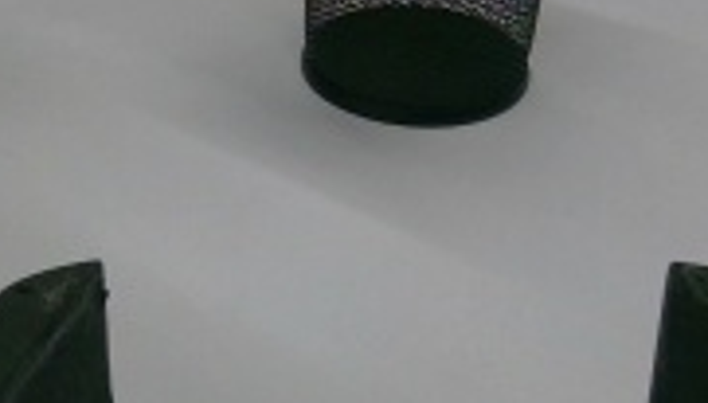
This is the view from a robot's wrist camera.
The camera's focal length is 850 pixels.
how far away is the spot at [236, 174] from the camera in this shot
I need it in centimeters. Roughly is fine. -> Depth: 26 centimeters.
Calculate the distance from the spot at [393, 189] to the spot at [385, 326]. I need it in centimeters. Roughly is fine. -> ~6 centimeters
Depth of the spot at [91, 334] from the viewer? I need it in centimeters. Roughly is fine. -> Approximately 9 centimeters.
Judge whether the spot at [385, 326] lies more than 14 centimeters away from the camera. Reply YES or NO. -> YES
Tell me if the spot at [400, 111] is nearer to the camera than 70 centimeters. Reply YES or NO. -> YES
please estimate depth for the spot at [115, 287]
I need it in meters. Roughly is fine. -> 0.22 meters.
